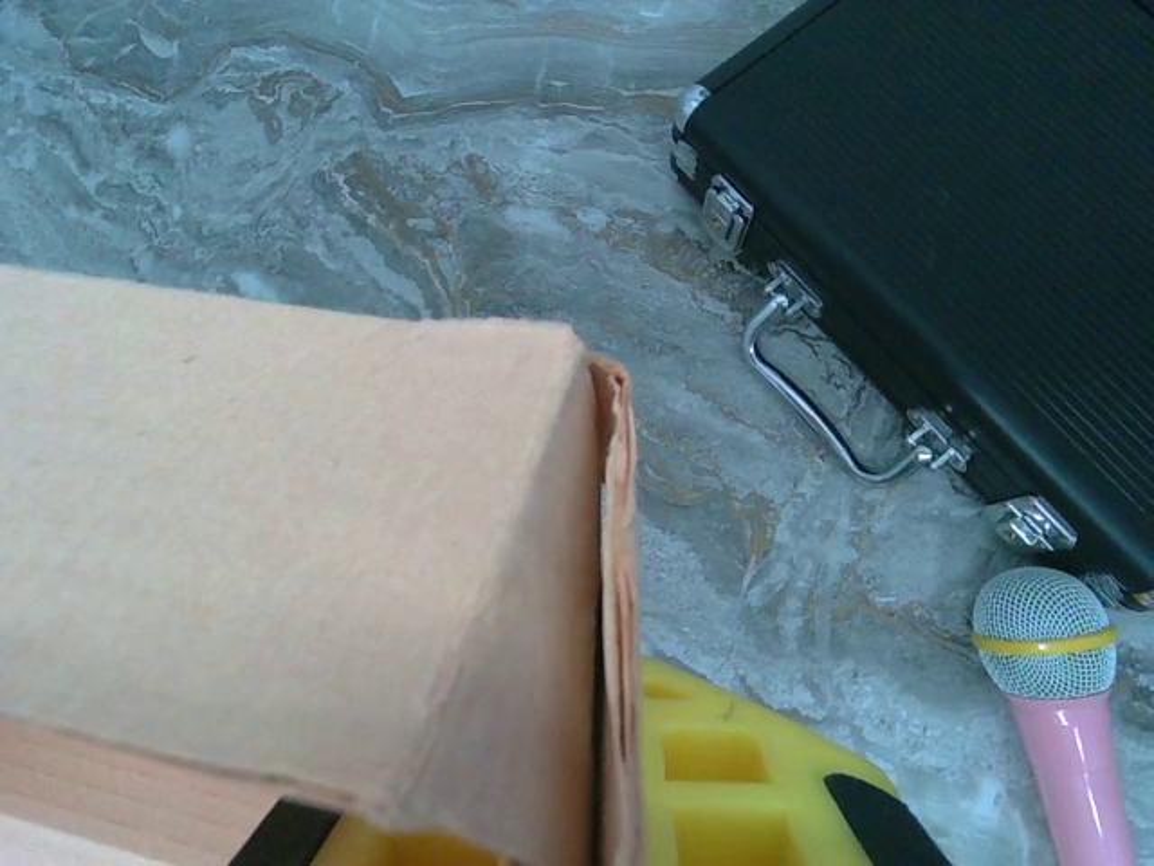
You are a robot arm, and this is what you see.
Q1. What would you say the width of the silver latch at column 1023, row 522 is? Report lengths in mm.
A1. 31 millimeters, roughly.

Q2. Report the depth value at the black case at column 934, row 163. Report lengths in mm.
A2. The depth is 306 millimeters.

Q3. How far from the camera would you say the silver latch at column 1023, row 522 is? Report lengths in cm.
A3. Close to 29.9 centimeters.

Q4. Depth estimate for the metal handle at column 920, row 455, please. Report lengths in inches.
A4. 12.3 inches.

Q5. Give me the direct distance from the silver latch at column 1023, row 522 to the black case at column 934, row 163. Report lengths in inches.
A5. Straight line: 6.3 inches.

